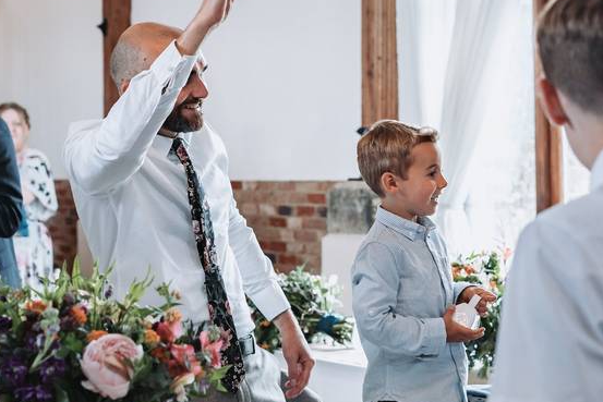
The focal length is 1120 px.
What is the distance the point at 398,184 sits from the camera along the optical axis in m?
3.42

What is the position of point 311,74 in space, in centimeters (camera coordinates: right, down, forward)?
(6, -75, 667)

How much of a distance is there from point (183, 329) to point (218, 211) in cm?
115

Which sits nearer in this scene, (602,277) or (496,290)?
(602,277)

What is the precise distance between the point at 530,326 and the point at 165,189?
1.70m

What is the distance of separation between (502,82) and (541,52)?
163 inches

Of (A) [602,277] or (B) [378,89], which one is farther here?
(B) [378,89]

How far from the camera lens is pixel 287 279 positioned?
485 cm

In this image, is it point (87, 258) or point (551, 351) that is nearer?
point (551, 351)

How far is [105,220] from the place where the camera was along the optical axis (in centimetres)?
290

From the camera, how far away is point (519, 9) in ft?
18.4

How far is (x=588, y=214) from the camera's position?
1.35 metres

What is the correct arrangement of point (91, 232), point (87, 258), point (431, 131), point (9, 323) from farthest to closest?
point (87, 258), point (431, 131), point (91, 232), point (9, 323)

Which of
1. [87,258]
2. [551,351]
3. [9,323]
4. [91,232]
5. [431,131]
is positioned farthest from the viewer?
[87,258]

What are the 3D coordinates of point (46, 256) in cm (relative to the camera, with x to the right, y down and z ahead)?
(-166, 36, 721)

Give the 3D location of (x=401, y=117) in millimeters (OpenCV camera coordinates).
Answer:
(529, -445, 5972)

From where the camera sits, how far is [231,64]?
735 centimetres

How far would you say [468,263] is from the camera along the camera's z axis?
4.40 meters

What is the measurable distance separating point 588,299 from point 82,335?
2.82 feet

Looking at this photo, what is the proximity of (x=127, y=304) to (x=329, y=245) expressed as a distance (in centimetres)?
423

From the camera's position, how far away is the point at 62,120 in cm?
957

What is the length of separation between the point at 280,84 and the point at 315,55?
0.40 meters

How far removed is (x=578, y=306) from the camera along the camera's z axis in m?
1.31
